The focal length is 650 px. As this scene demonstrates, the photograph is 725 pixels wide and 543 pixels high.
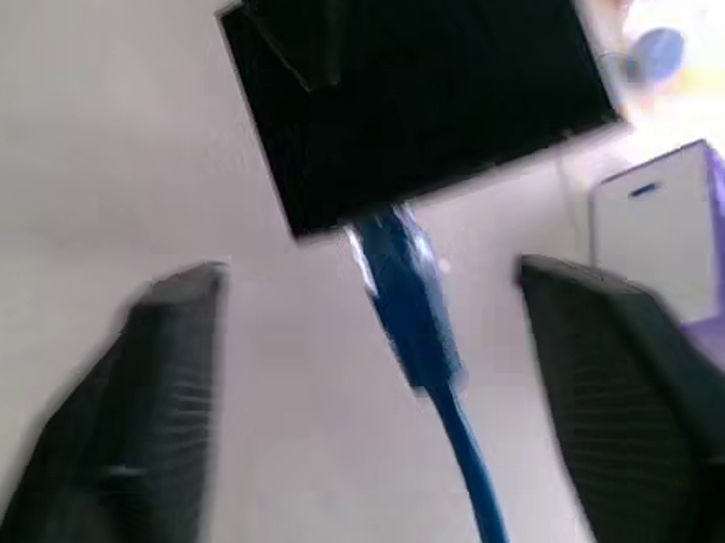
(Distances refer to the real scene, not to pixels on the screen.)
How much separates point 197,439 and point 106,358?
1.6cm

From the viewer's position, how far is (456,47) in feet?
0.36

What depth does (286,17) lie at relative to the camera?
108mm

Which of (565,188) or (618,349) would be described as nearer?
(618,349)

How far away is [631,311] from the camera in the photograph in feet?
0.26

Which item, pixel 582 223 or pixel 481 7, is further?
pixel 582 223

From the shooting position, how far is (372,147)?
4.68 inches

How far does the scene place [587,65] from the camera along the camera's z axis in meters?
0.11

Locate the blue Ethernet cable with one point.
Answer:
(420, 321)

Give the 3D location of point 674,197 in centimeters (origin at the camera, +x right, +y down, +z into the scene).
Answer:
(15.8, -3.8, 34.5)

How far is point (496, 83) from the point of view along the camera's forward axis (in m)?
0.11

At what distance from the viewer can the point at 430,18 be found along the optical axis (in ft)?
0.37

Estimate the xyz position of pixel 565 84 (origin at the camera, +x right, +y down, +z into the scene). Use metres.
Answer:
(0.034, -0.032, 0.113)

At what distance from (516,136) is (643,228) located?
264 millimetres

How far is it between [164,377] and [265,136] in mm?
70

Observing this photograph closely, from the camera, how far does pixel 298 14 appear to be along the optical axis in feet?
0.35

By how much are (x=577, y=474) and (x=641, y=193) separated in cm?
31.2

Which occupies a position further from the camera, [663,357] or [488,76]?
[488,76]
